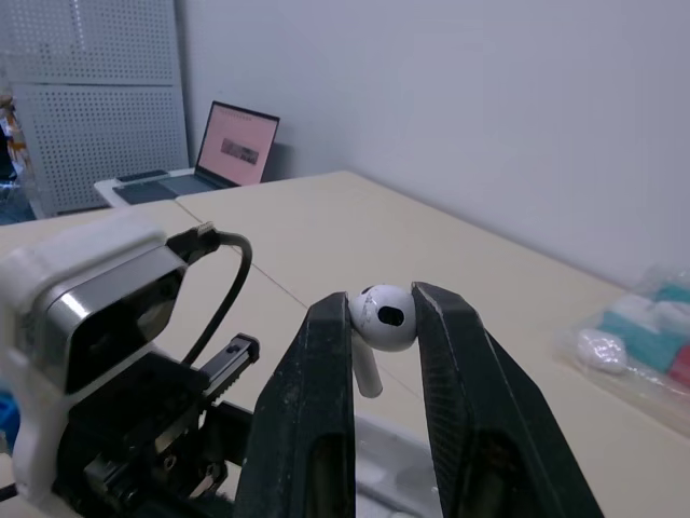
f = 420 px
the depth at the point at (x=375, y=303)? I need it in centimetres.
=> 9.6 centimetres, roughly.
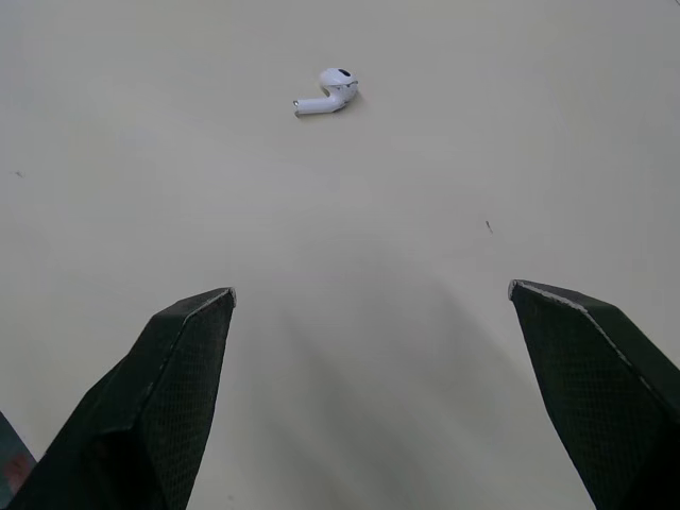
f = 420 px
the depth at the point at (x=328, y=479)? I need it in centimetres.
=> 12.8 centimetres, roughly.
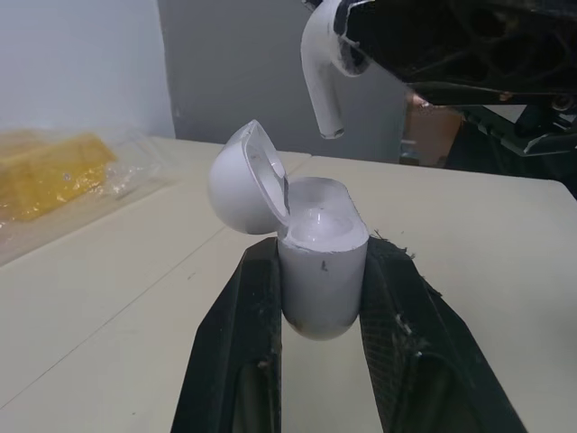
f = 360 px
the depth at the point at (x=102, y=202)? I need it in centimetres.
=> 42.5 centimetres, roughly.
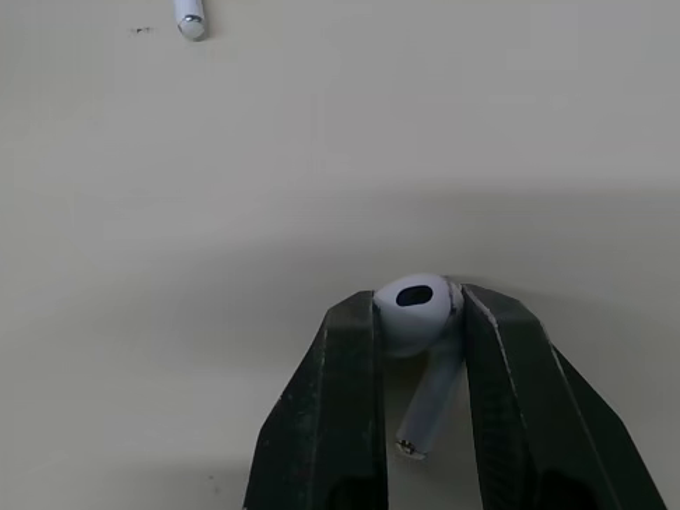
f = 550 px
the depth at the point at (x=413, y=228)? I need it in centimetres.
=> 10.9 centimetres, roughly.
